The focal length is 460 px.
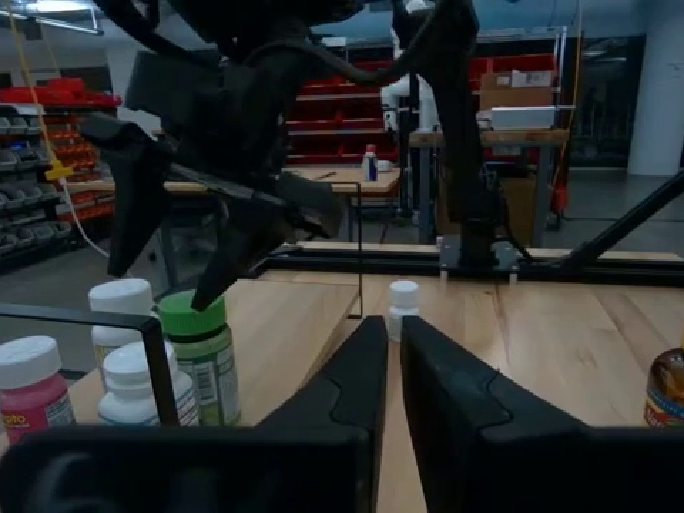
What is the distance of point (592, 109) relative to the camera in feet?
15.592

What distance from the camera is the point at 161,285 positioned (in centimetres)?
320.3

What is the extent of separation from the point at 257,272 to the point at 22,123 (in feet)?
12.855

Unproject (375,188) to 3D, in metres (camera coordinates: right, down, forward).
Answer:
(0.158, -0.315, 2.157)

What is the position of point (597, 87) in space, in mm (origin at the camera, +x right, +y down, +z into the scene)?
(2665, -1759, 4694)

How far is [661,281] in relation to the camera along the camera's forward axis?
2.267 feet

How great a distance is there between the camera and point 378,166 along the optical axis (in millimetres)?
2592

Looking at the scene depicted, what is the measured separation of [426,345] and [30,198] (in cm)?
453.0

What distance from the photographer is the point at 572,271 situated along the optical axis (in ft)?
2.372

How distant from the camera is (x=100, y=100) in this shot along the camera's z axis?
4138 mm

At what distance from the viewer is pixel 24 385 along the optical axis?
293 millimetres

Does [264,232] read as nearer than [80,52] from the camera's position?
Yes

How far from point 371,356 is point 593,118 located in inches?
219.60

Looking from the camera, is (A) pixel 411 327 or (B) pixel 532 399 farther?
(A) pixel 411 327

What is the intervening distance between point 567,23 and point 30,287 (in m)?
4.887

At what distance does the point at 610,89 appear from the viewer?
465.8 cm

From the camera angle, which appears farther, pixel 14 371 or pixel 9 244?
pixel 9 244

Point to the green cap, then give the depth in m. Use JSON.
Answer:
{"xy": [200, 322], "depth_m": 0.329}
